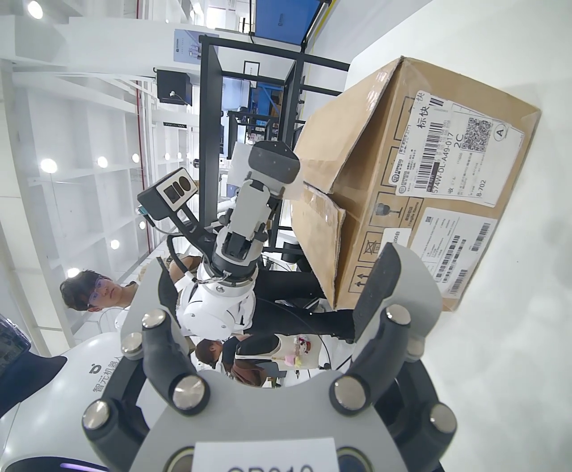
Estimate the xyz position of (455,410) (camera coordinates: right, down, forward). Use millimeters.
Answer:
(202, 205, 232)

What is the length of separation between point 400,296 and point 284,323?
3.124 ft

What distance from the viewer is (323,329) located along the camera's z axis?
985mm

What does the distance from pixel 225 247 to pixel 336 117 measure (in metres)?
0.201

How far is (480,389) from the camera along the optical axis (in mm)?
209

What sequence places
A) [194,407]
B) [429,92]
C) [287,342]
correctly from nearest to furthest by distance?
[194,407] < [429,92] < [287,342]

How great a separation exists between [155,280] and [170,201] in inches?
6.45

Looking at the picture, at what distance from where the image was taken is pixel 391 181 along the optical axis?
0.638ft

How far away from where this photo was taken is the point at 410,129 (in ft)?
0.587

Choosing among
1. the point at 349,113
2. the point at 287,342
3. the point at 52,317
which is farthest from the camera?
the point at 52,317

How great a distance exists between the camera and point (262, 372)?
1.221 meters

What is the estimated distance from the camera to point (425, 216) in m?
0.210

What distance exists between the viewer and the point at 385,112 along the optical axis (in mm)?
177

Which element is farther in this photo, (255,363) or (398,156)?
(255,363)

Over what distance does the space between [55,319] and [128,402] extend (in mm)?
4370

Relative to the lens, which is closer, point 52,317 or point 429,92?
point 429,92

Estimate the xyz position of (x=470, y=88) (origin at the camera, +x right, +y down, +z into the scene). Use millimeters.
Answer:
(164, -125, 171)

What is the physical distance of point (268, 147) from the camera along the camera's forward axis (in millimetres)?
244

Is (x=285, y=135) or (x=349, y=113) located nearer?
(x=349, y=113)

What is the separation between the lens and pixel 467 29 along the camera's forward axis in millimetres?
249

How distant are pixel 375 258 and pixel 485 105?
6.75 inches

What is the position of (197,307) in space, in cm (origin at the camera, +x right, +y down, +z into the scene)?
(-11.6, 10.3, 29.8)

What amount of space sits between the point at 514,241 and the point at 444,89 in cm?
16.7
